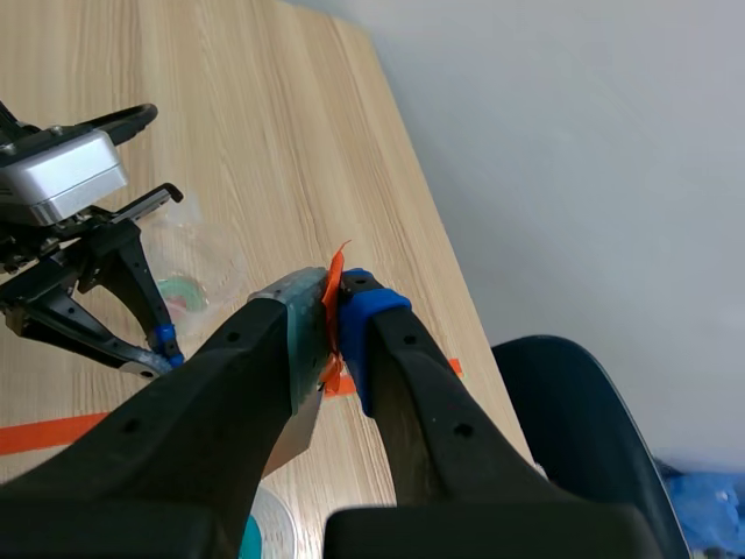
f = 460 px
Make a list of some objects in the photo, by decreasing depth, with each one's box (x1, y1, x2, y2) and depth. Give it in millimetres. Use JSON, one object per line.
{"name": "blue plastic bag", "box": [666, 473, 745, 556], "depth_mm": 1678}
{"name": "dark chair", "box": [492, 335, 689, 559], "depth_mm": 584}
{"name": "clear plastic container", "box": [142, 213, 248, 342], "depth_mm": 470}
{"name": "clear plastic container", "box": [239, 486, 299, 559], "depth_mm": 389}
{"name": "orange tape strip", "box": [0, 413, 107, 455], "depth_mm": 350}

